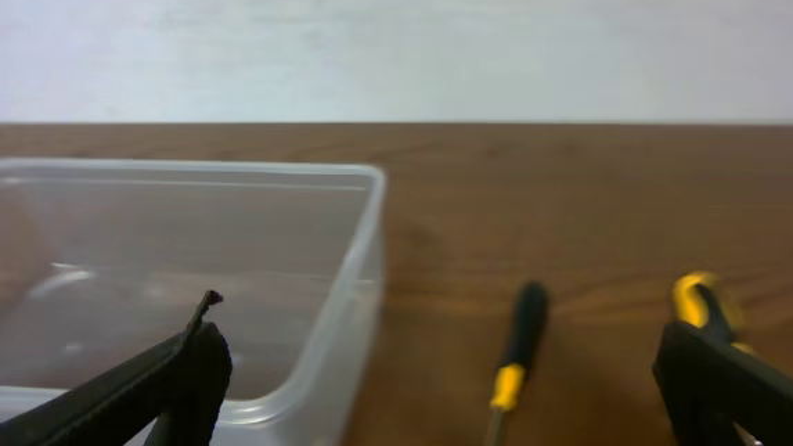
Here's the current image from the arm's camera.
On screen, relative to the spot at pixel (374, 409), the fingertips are higher.
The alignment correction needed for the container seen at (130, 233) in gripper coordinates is 25 centimeters to the left and 11 centimeters down.
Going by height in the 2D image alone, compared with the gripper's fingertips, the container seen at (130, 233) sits higher.
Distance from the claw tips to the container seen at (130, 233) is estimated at 37 centimeters.
